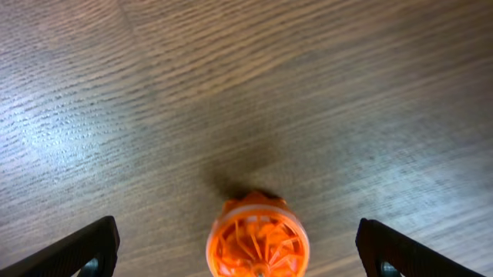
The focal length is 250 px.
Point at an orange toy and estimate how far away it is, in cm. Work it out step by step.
Location: (257, 241)
Opposite edges: (210, 234), (306, 234)
Apparent span = 306 − 210 = 96 px
True span ≈ 4.7 cm
Depth = focal length × true span / apparent span = 250 × 4.7 / 96 = 12.2 cm
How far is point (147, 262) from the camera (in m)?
0.149
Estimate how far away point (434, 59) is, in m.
0.130
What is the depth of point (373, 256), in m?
0.086
